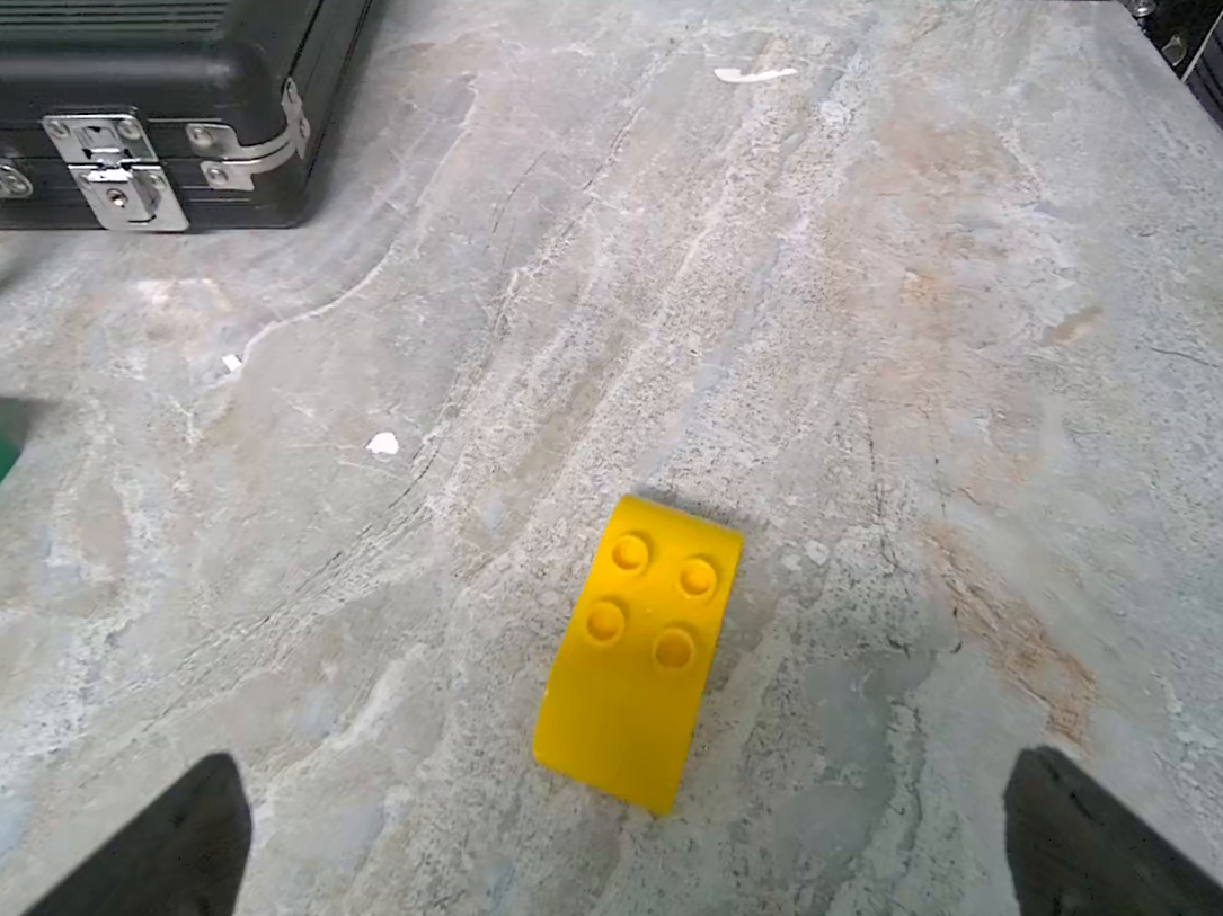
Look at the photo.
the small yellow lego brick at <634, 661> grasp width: 3.2 cm
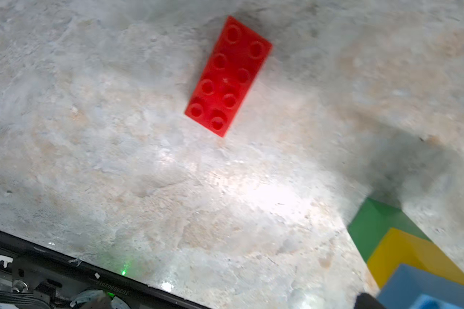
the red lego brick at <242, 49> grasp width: 3.1 cm
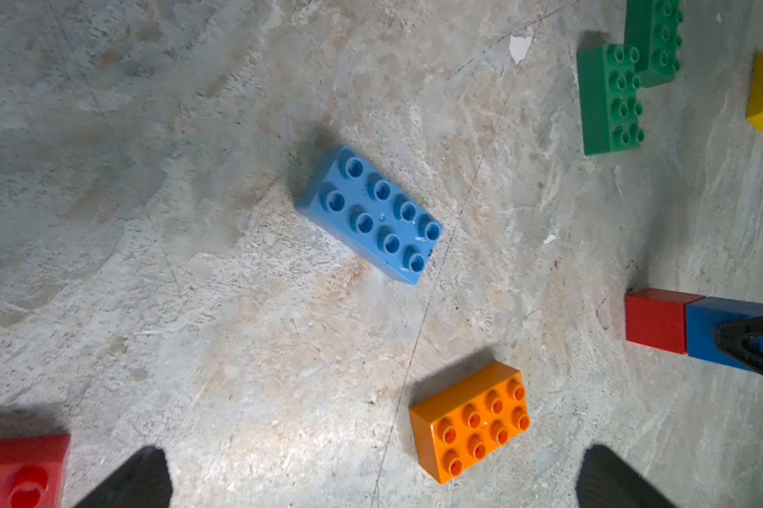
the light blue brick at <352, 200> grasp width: 3.3 cm
